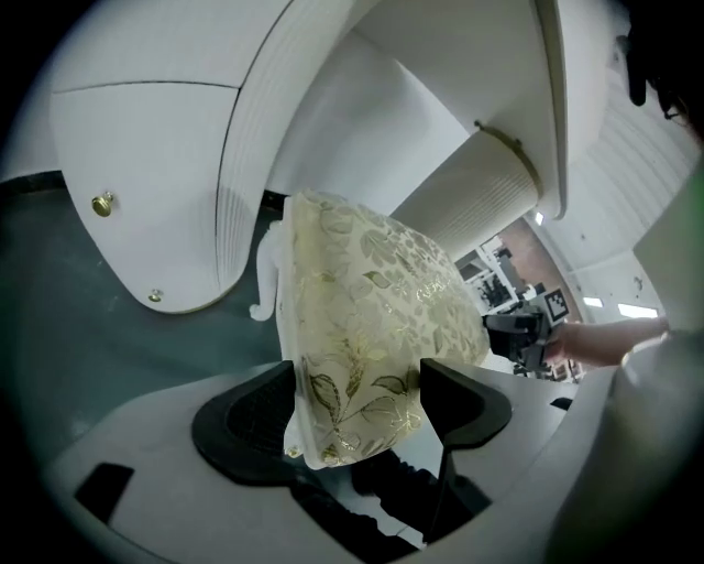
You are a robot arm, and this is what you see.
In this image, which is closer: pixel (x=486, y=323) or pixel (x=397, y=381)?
Pixel (x=397, y=381).
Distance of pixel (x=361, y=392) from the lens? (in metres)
0.088 meters.
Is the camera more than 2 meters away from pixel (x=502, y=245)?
Yes.
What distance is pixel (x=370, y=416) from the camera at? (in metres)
0.084 meters.
